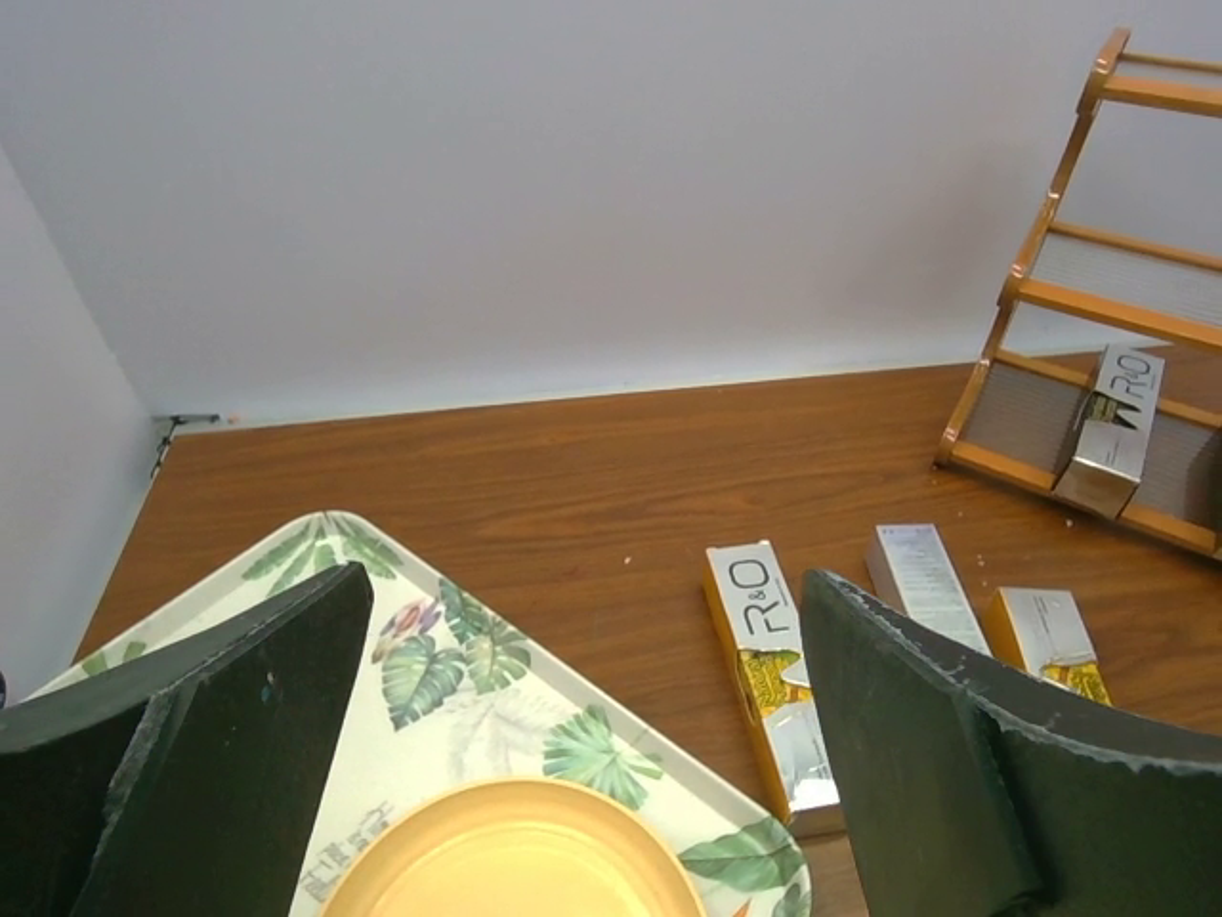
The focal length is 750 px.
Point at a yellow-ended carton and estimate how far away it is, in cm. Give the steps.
Location: (753, 606)
Edge pixels: (737, 547), (813, 833)
Size in the image = sqrt((813 - 737)**2 + (833 - 547)**2) = 296 px
Real size ~ 18.6 cm
Depth = focal length * real size / size in the image = 750 * 18.6 / 296 = 47.1 cm
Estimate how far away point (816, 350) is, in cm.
76.7
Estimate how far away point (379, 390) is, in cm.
72.3
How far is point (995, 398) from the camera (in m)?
0.685
